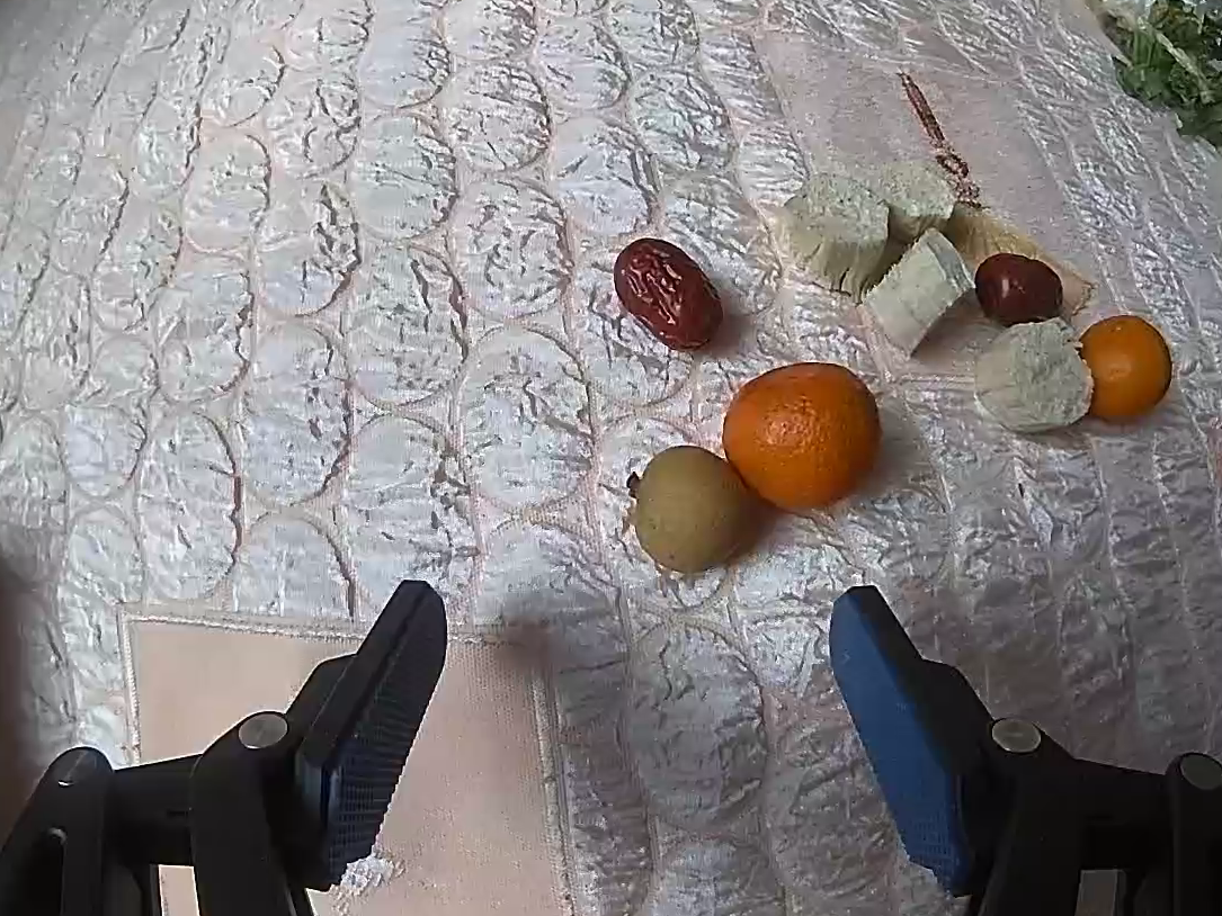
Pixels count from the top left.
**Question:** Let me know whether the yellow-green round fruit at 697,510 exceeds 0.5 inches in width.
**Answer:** yes

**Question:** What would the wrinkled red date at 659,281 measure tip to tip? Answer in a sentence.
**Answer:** The object referred to as the wrinkled red date at 659,281 is roughly 1.1 inches long.

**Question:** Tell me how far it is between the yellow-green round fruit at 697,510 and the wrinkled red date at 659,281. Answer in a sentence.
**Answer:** The distance from the yellow-green round fruit at 697,510 to the wrinkled red date at 659,281 is 2.1 inches.

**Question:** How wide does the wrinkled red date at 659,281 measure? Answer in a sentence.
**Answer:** Width-wise, the wrinkled red date at 659,281 comes in at 0.7 inches.

